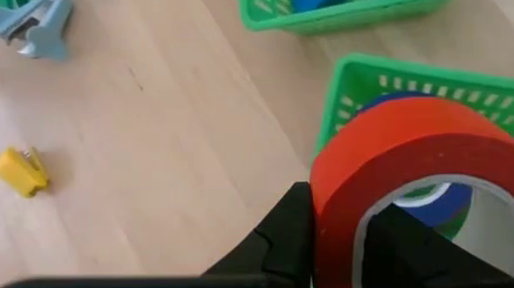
Query: Give an estimate of the overall length of the small yellow stapler. Report lengths in cm.
Result: 3.8
Query: Which is closest to the camera between the blue staple remover at x=31, y=24 and the red tape roll?
Result: red tape roll
Query: how far away is the small yellow stapler from the camera in this shot
Report lengths in cm.
Result: 27.9
